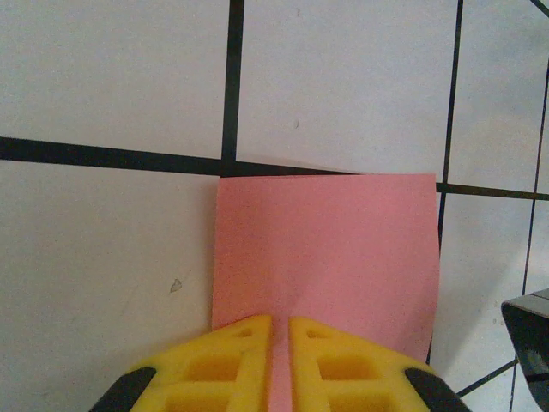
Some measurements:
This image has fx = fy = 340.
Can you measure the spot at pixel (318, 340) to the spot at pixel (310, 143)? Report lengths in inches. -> 2.1 inches
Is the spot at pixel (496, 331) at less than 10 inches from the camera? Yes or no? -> Yes
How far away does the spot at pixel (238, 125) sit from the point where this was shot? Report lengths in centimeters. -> 8.4 centimeters
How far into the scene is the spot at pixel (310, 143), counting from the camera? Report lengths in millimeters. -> 97 millimeters
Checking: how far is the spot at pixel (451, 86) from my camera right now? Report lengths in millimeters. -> 137 millimeters
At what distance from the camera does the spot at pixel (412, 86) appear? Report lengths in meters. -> 0.122 meters
